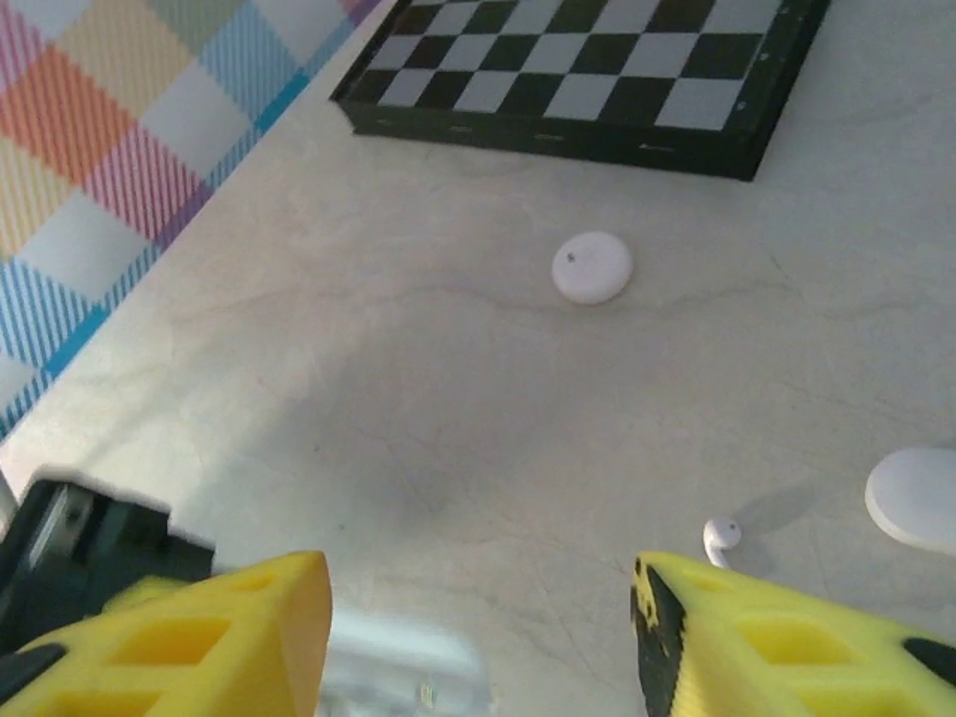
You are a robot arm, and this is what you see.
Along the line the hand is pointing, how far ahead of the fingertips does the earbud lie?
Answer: Roughly 0.144m ahead of the tips.
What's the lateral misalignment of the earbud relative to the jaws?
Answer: Approximately 0.117m to the right.
